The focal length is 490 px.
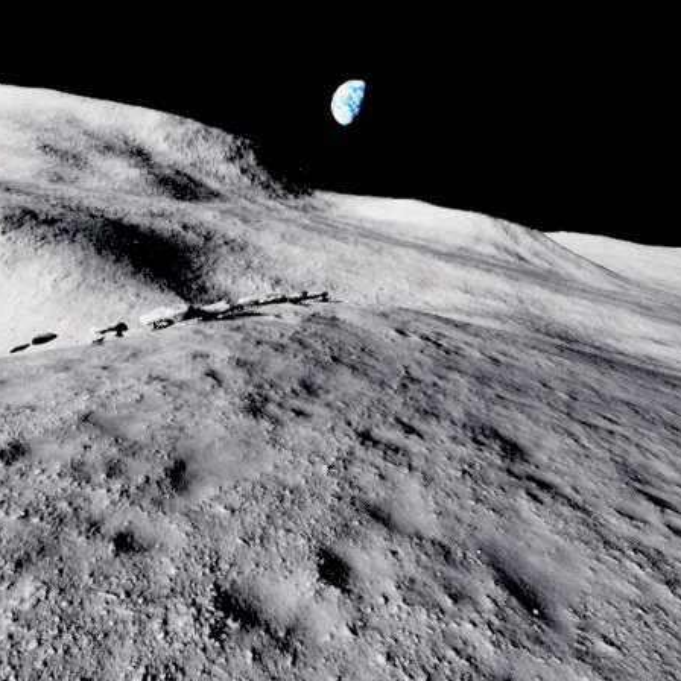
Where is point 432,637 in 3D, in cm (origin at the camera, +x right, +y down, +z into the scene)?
(82, 263, 423)

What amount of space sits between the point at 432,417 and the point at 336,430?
2319 millimetres

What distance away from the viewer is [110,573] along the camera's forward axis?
445 centimetres

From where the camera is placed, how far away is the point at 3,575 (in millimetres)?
4278

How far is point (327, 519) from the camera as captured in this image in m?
5.72

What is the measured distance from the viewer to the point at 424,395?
1076 centimetres

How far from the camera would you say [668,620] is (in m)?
4.86

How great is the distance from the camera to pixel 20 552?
14.9ft

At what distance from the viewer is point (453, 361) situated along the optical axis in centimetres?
1447

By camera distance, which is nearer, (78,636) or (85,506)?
(78,636)

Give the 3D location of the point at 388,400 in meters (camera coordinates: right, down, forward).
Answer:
(1.03, 1.27, 10.06)

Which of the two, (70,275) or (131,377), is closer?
(131,377)

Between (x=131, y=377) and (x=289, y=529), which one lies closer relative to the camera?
(x=289, y=529)

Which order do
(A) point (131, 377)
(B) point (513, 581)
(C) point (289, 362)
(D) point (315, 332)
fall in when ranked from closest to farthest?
(B) point (513, 581) → (A) point (131, 377) → (C) point (289, 362) → (D) point (315, 332)

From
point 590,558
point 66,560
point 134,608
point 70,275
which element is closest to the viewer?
point 134,608

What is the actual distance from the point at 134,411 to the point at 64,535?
302 centimetres

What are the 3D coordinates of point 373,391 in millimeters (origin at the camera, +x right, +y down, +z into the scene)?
(743, 1122, 10471)

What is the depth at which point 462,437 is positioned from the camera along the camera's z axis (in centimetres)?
879

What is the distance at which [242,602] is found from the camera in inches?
171

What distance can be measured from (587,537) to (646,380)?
1357cm

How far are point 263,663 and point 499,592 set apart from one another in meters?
2.50

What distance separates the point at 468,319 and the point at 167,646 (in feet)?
205

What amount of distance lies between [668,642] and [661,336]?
82343 mm
